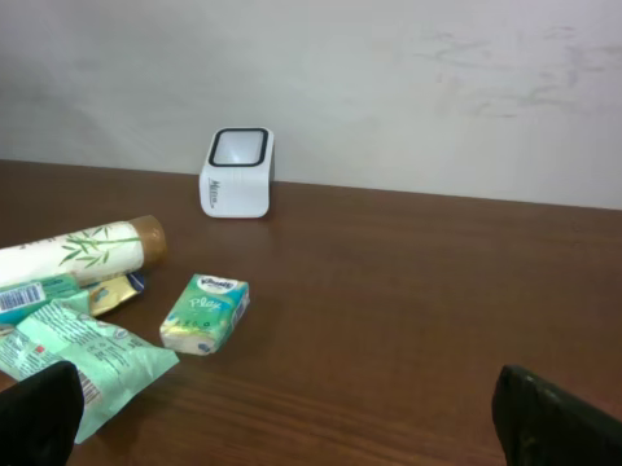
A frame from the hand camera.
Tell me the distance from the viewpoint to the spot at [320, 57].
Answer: approx. 55.4 cm
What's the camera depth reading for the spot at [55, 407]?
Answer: approx. 8.1 cm
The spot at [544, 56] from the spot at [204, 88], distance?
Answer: approx. 44.1 cm
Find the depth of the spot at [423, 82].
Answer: approx. 54.1 cm
